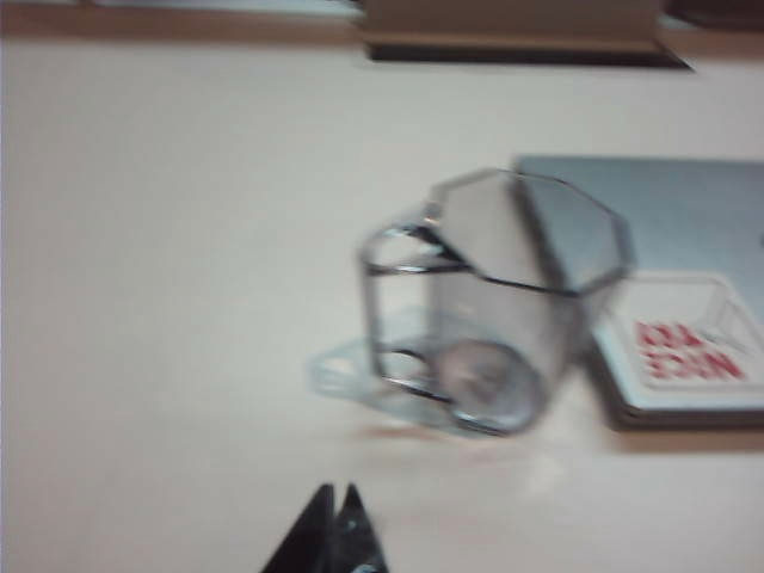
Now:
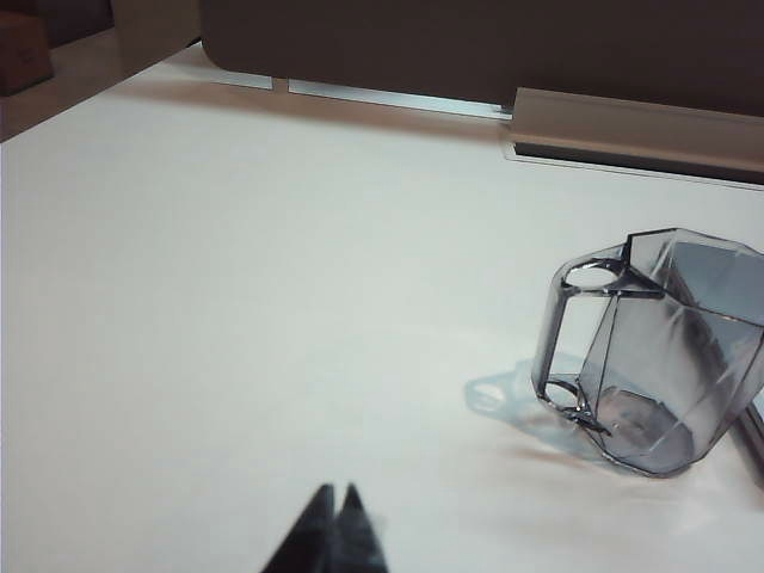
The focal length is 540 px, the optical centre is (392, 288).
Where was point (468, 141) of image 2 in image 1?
[318, 49]
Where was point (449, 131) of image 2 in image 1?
[296, 38]
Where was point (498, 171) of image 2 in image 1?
[352, 84]
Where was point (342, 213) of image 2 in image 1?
[164, 162]
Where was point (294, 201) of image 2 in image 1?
[103, 153]
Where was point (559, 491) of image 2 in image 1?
[407, 473]
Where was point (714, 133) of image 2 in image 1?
[579, 14]
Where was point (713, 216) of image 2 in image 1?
[577, 113]
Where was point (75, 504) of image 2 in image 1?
out of view
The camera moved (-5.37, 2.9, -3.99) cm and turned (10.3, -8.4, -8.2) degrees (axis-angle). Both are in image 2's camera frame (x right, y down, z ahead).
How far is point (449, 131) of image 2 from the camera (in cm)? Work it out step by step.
Same point in image 1: (296, 38)
Lens distortion: small
Corrected for the turn = (296, 38) rotated by (-10.3, 8.4, 8.2) degrees = (407, 145)
Parallax in x = 407 - 449 = -42 px
Pixels from centre = 407 - 392 = 15 px
Depth = (focal length × move right - pixels from centre × move ahead) / parallax = (540 × (-5.37) - 15 × (-3.99)) / (-42) = (-2899.8 - (-59.85)) / (-42) = -2839.95 / (-42) = 67.6 cm
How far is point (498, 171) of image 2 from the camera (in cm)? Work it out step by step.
Same point in image 1: (352, 84)
Lens distortion: small
Corrected for the turn = (352, 84) rotated by (-10.3, 8.4, 8.2) degrees = (453, 190)
Parallax in x = 453 - 498 = -45 px
Pixels from centre = 453 - 392 = 61 px
Depth = (focal length × move right - pixels from centre × move ahead) / parallax = (540 × (-5.37) - 61 × (-3.99)) / (-45) = (-2899.8 - (-243.39)) / (-45) = -2656.41 / (-45) = 59.0 cm
